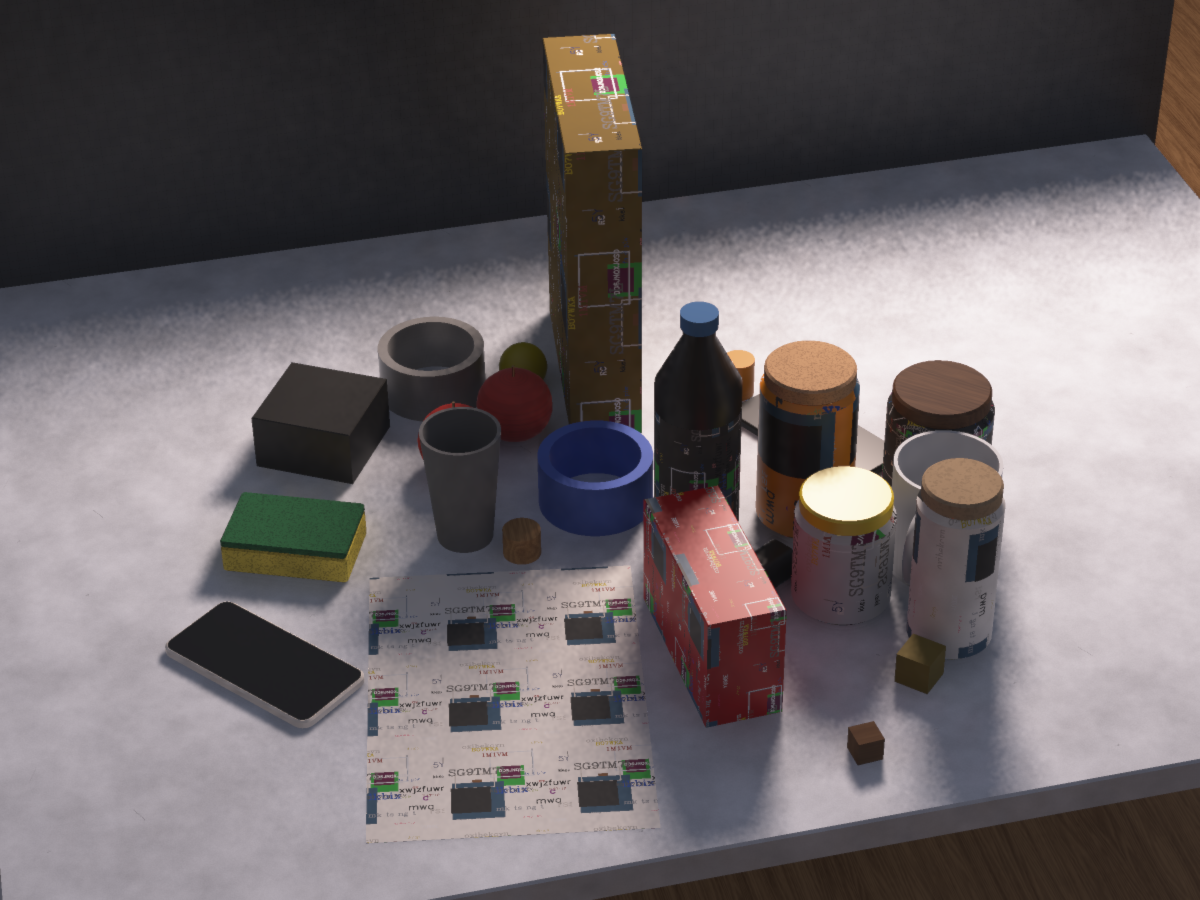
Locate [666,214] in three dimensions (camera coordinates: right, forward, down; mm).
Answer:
(65, 2509, -230)

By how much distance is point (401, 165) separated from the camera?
8.005 feet

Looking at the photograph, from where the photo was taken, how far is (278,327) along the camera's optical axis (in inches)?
92.80

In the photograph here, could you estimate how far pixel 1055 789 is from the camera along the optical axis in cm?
186.8

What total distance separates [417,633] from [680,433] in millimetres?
258

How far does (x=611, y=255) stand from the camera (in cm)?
210.8

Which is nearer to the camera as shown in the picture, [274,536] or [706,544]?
[706,544]

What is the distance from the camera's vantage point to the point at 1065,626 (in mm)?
2009

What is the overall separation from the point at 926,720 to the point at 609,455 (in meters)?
0.388

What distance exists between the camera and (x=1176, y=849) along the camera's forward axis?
270.3 cm

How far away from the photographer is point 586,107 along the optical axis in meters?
2.106

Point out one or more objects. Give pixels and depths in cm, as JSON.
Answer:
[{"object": "cylinder", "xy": [521, 541], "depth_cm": 206.3}]

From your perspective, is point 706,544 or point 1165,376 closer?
point 706,544

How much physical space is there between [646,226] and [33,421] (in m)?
0.624

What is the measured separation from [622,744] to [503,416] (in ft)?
1.237

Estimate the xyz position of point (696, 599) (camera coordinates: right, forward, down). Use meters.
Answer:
(0.071, 1.884, 0.109)

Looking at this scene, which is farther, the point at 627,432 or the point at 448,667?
the point at 627,432

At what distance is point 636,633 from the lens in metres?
2.007
